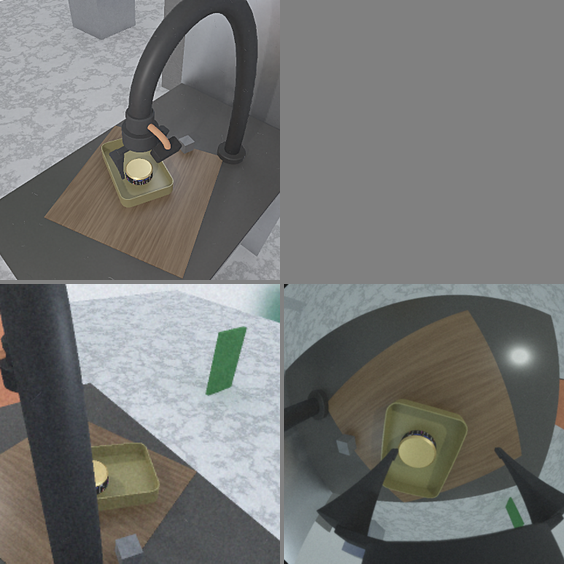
Let me know the depth of the cube near (346, 444). A rough figure will do. -> Approximately 28 centimeters.
What's the z-distance of the surface at (507, 434) from the camera? A rough figure will do. -> Approximately 27 centimeters.
How far does the camera sit from the can near (417, 449)? A rough figure will do. -> Approximately 26 centimeters.
What depth does the camera see the surface at (503, 406) at? A rough figure will do. -> Approximately 25 centimeters.
Out of the surface at (441, 288) and the surface at (495, 327), which is closer in? -> The surface at (495, 327).
Nearer to camera: the surface at (450, 512), or the tray near (443, 436)? -> The tray near (443, 436).
